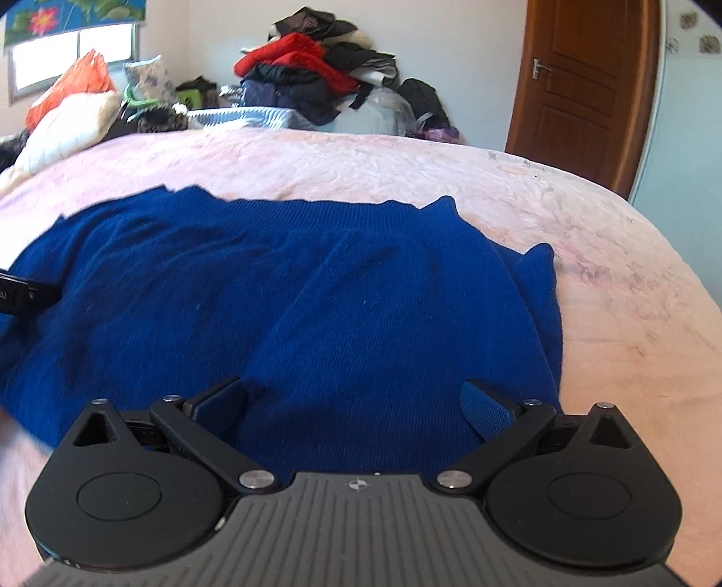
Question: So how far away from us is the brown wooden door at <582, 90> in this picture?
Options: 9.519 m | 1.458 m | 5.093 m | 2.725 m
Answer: 1.458 m

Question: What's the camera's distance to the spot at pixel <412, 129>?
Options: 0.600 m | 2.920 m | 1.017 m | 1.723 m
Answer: 1.723 m

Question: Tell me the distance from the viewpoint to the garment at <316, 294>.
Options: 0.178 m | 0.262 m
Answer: 0.178 m

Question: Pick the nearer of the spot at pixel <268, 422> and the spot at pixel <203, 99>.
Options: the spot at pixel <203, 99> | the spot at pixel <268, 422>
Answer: the spot at pixel <268, 422>

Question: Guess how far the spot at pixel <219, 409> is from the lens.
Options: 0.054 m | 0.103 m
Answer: 0.103 m

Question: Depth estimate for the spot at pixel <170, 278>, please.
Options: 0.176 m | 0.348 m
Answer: 0.176 m

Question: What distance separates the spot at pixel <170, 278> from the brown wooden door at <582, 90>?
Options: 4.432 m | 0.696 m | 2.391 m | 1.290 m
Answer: 2.391 m

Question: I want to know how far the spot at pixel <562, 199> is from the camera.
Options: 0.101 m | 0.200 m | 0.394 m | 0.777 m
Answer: 0.394 m

